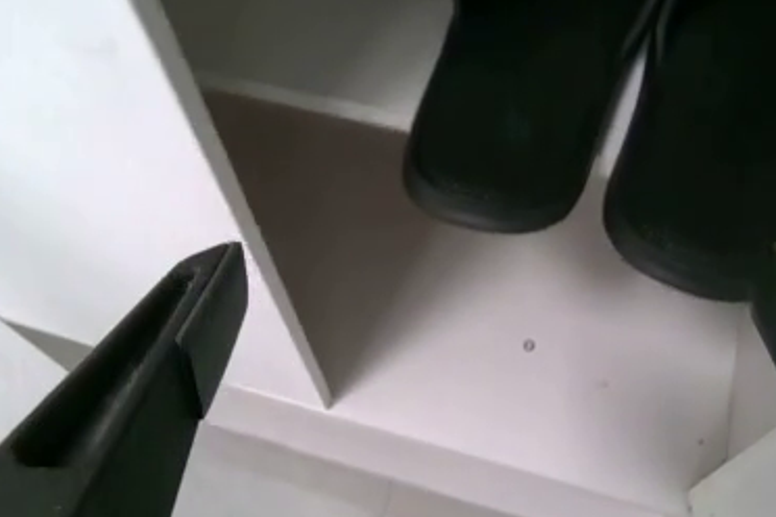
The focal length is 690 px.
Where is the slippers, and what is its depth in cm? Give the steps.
Position in the image: (535, 74)
Edges: (442, 45), (620, 91)
Apparent span = √((620 − 442)² + (91 − 45)²) = 184 px
Real span ≈ 6.5 cm
Distance from the camera = focal length × real span / apparent span = 690 × 6.5 / 184 = 24.4 cm
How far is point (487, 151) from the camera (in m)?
0.226
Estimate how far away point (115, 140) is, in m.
0.213
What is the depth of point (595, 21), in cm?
23.7
